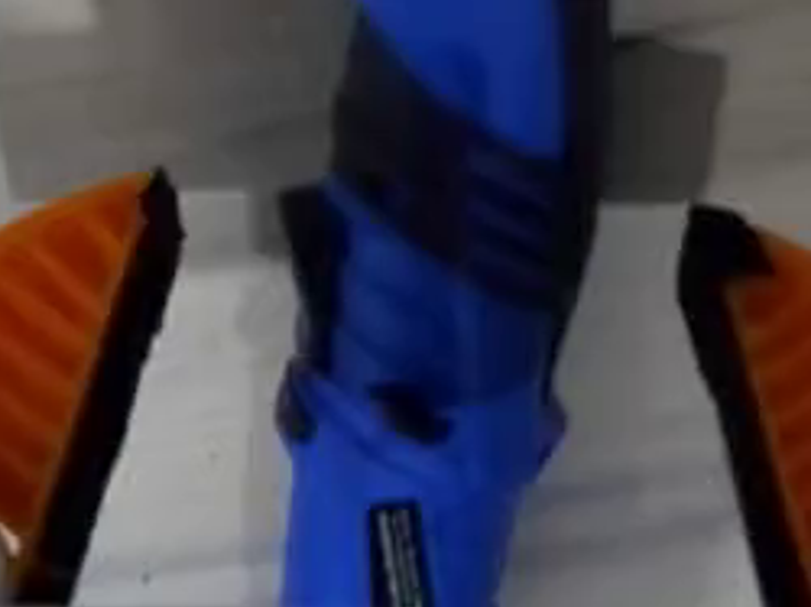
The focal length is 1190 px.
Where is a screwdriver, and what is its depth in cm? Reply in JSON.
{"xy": [446, 303], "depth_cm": 19.4}
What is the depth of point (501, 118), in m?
0.179
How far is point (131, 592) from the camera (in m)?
0.287
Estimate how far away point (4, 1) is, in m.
0.202
